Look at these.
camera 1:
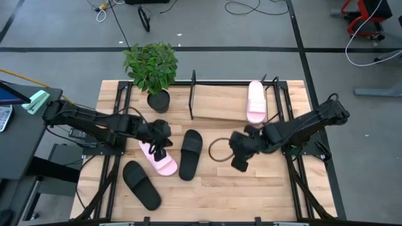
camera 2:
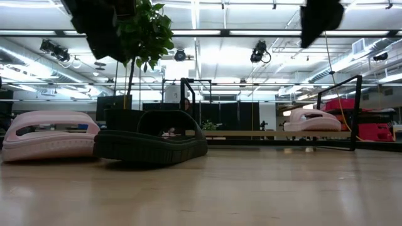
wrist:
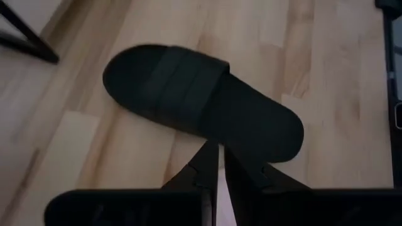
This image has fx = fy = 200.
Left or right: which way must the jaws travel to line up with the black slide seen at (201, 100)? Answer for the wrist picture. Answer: Left
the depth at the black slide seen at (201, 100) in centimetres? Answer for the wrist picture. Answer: Approx. 21.2 cm
